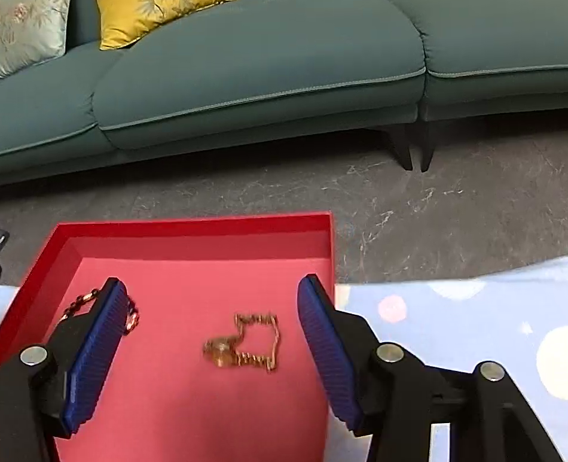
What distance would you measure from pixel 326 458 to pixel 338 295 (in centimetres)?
11.4

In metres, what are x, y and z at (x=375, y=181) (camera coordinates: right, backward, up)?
(0.228, -0.882, 0.115)

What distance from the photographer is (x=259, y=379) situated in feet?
0.742

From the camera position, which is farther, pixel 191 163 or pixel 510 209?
pixel 191 163

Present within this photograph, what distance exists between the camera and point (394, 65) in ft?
2.027

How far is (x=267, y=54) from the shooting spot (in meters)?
0.641

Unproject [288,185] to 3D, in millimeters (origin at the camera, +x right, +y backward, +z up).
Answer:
(12, -925, 113)

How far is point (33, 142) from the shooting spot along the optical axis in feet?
2.374

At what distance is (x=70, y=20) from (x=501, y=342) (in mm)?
1382

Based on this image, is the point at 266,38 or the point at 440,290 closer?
the point at 440,290

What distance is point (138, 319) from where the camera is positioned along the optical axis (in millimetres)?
268

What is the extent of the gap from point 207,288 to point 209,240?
3.8 cm

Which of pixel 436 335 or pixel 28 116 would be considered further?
pixel 28 116

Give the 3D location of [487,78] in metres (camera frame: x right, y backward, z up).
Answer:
(0.416, -0.600, 0.274)

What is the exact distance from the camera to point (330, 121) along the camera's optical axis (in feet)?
2.377

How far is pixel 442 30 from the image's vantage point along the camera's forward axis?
0.597m

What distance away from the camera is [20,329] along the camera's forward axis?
0.763 ft

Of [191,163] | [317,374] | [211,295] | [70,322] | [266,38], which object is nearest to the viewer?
[70,322]

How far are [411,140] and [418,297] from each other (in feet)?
2.332

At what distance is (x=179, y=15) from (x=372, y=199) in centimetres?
69.8

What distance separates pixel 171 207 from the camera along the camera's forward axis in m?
0.946

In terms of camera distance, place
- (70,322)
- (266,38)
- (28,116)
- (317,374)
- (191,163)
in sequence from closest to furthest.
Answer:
1. (70,322)
2. (317,374)
3. (266,38)
4. (28,116)
5. (191,163)

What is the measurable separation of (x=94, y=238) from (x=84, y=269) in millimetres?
39
